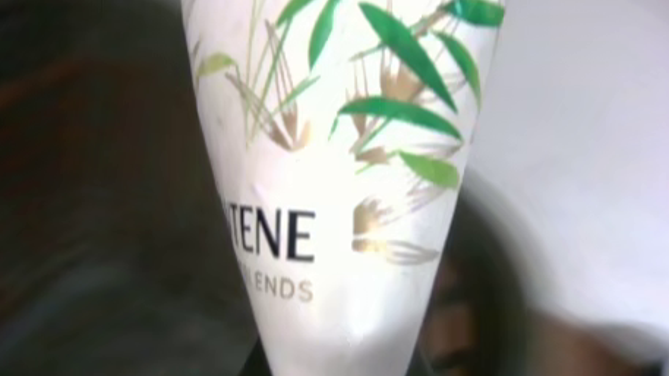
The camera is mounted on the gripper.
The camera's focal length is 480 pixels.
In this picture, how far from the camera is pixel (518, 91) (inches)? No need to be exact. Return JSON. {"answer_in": 18}
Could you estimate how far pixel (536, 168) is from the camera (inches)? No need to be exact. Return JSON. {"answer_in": 20}
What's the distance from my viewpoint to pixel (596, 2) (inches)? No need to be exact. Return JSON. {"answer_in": 15}
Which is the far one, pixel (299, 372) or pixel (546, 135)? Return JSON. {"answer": "pixel (546, 135)"}
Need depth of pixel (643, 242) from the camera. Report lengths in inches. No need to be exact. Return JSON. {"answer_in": 20}
